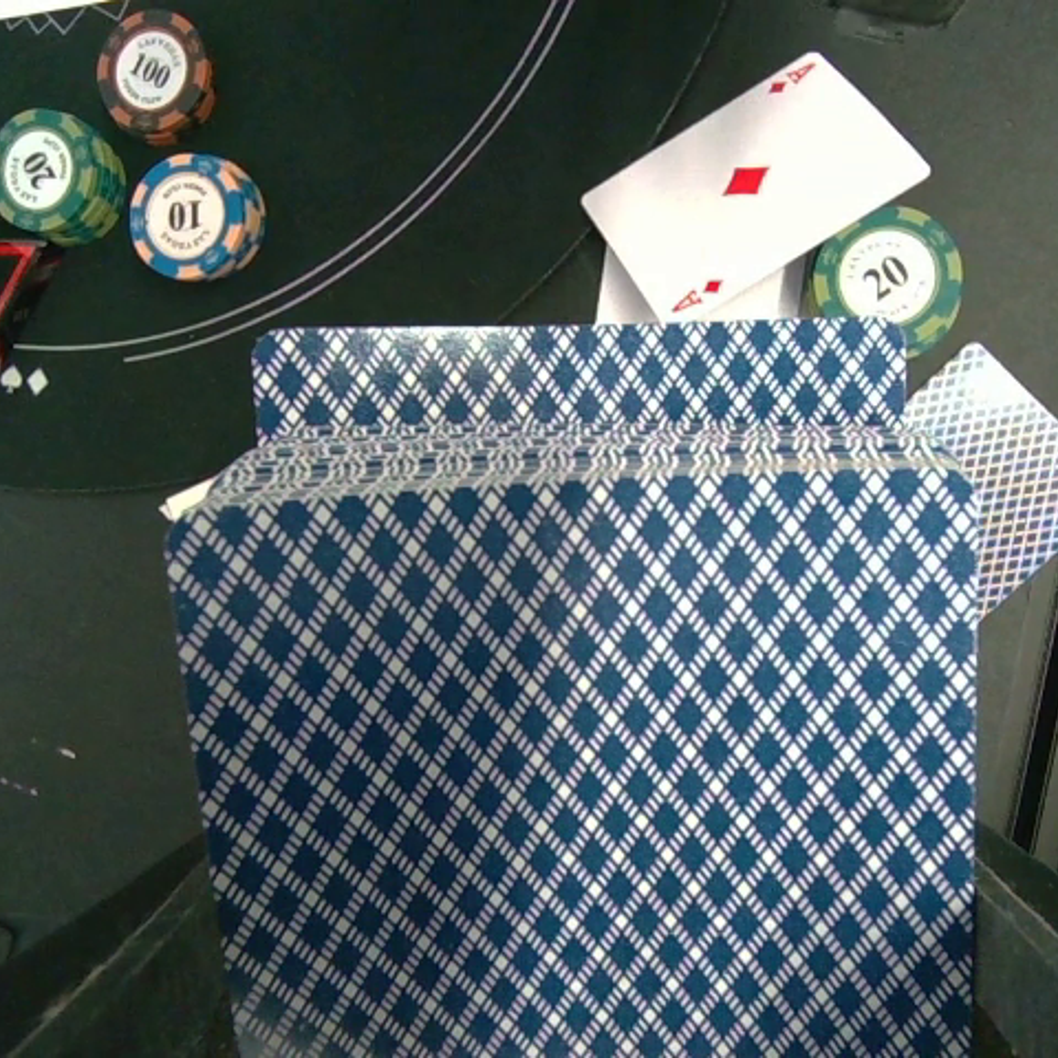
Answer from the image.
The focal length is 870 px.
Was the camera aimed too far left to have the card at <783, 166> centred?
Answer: Yes.
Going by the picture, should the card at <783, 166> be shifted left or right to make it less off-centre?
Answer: Left.
